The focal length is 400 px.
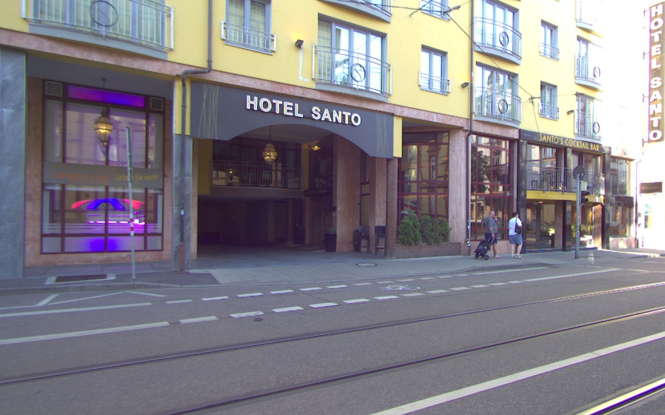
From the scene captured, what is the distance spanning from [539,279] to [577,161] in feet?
41.2

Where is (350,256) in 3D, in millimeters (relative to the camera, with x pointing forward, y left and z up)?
(15424, -722, -1824)

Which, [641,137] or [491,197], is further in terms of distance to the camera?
[641,137]

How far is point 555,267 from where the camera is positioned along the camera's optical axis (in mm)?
13415

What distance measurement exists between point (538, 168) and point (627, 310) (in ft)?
42.9

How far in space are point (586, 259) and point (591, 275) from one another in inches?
222

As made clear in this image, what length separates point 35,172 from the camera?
1178cm

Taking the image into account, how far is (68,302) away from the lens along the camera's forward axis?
28.1 feet

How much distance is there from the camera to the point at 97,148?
12.6 metres

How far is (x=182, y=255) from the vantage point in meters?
10.8

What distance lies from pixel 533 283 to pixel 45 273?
13.2 metres

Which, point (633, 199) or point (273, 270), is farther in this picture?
point (633, 199)

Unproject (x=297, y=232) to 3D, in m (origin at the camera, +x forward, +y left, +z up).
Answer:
(20.26, 1.71, -1.20)

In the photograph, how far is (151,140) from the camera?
43.7 ft

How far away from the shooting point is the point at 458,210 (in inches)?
619

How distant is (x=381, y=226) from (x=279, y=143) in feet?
21.9

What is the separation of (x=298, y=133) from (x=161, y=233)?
7076mm

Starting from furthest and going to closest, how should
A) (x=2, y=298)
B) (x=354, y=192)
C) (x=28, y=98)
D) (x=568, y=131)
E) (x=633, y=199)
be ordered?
(x=633, y=199) → (x=568, y=131) → (x=354, y=192) → (x=28, y=98) → (x=2, y=298)

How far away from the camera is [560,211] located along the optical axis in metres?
19.0

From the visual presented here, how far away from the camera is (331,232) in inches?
676

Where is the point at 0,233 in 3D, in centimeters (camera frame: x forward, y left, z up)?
(920, 723, -56)

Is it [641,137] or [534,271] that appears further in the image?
[641,137]

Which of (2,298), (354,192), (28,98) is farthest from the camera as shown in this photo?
(354,192)
